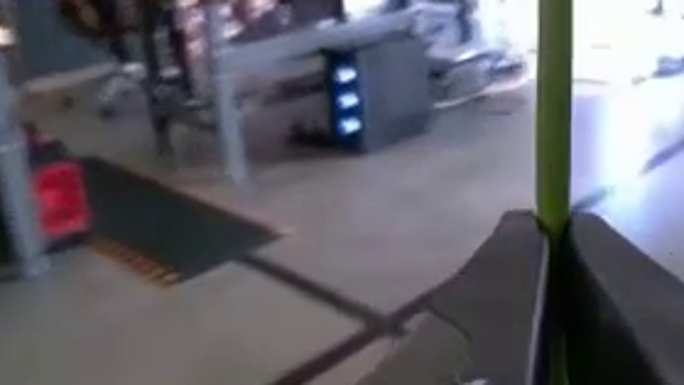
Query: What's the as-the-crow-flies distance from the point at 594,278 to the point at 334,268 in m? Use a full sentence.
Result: The straight-line distance between the point at 594,278 and the point at 334,268 is 2.67 m.
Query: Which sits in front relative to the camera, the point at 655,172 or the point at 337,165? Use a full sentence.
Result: From the camera's viewpoint, the closer of the point at 655,172 and the point at 337,165 is the point at 655,172.
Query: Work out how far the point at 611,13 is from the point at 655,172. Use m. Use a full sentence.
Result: The vector from the point at 611,13 to the point at 655,172 has a length of 1.95 m.
